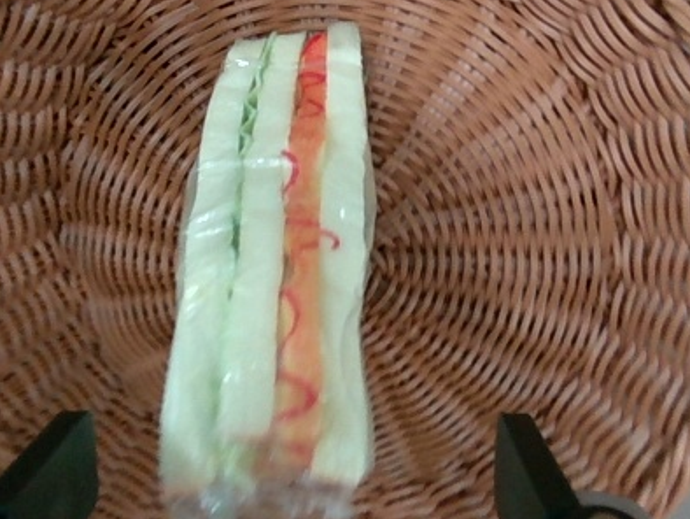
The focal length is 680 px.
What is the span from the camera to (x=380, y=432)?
289 mm

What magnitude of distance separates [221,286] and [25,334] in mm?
133

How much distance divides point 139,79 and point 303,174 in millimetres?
99

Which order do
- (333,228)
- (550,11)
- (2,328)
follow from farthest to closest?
(2,328) → (550,11) → (333,228)

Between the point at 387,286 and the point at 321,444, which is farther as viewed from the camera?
the point at 387,286

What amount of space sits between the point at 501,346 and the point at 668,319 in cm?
6.2

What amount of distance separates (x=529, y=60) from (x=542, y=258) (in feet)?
0.242

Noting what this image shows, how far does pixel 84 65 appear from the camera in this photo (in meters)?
0.248

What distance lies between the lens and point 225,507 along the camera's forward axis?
159mm

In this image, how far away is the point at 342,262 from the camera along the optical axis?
180 mm

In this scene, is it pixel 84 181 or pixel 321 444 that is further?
pixel 84 181

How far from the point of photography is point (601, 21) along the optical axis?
20.8 centimetres

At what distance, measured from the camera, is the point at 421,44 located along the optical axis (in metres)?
0.237

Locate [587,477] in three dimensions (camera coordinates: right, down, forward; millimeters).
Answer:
(89, 79, 253)

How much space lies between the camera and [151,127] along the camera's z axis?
0.256 m

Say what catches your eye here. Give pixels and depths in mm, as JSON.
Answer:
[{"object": "shallow reddish-brown wicker basket", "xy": [610, 177], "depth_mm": 244}, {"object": "triangular white-bread sandwich", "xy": [272, 284], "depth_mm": 173}]

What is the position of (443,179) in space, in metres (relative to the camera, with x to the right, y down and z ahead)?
(0.037, -0.030, 0.252)

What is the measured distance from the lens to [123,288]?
27.3cm
